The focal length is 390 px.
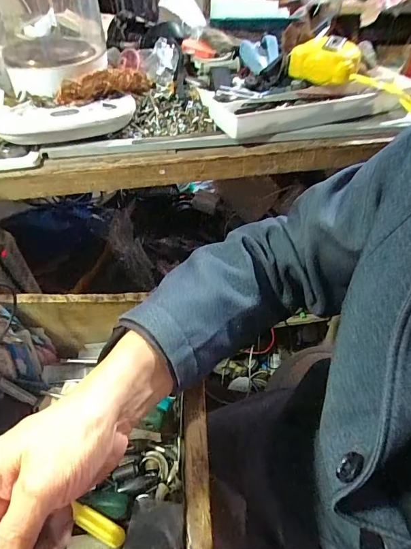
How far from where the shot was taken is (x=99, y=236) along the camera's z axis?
2.449ft

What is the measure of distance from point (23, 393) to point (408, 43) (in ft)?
8.334

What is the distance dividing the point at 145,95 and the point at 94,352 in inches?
13.13

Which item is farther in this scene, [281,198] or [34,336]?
[281,198]

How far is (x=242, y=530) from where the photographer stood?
1.598 ft

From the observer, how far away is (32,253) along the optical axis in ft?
2.368

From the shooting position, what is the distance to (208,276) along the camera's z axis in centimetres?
36.0

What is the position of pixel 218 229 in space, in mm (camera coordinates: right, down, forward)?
(27, -96, 836)

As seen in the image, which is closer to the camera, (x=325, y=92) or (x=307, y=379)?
(x=325, y=92)

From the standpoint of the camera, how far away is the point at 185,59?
53.1cm

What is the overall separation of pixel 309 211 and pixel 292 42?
0.276 meters

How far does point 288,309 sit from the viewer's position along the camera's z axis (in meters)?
0.404

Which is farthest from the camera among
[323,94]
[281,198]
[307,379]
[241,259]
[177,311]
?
[281,198]

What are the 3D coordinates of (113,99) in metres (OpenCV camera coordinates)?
(-0.111, -0.211, 0.474)

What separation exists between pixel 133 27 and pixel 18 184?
0.311m

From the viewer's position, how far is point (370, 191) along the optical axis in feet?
1.012

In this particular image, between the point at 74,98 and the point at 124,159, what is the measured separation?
9.6 centimetres

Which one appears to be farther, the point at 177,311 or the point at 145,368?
the point at 177,311

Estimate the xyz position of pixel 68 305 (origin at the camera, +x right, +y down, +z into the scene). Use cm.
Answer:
(-15.3, 3.5, 43.3)

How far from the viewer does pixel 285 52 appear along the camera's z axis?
1.629 ft

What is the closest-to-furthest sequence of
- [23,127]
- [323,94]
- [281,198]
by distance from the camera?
1. [23,127]
2. [323,94]
3. [281,198]

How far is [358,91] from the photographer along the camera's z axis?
517 mm

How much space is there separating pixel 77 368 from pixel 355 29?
2155 mm
